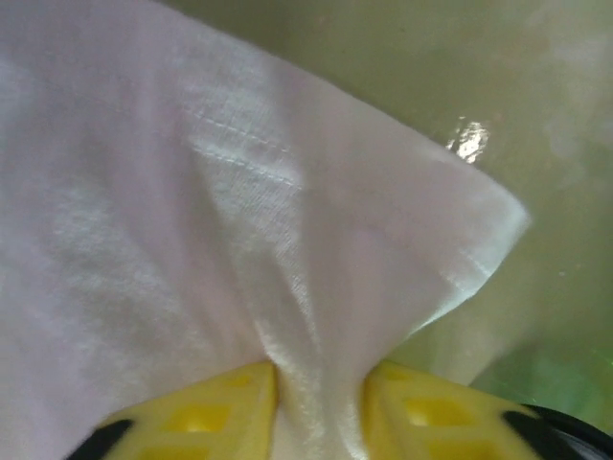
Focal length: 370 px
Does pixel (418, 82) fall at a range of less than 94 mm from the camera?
Yes
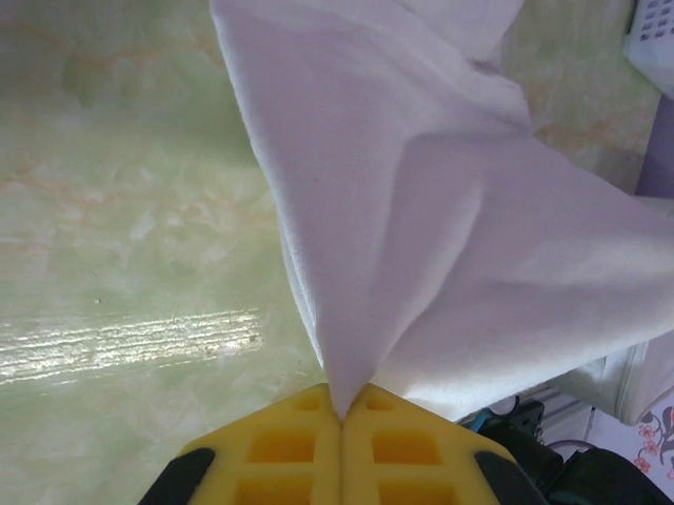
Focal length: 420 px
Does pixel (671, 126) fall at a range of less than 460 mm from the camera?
No
